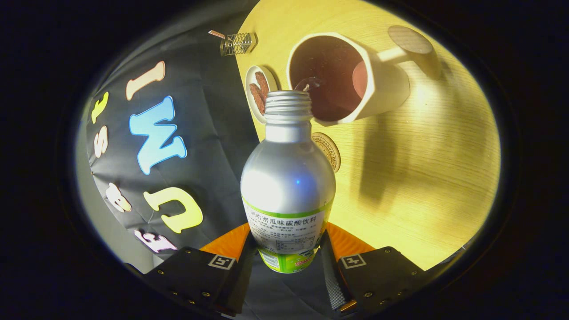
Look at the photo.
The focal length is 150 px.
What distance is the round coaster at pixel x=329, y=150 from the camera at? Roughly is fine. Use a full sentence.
Relative to the camera, the round coaster at pixel x=329, y=150 sits at a depth of 29 centimeters.
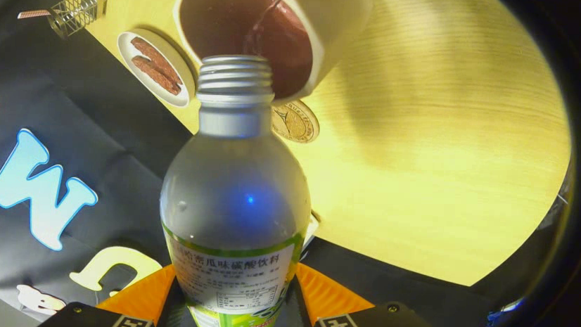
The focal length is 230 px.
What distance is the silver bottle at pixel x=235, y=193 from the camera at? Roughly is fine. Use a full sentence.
Relative to the camera, the silver bottle at pixel x=235, y=193 sits at a depth of 7 centimeters.
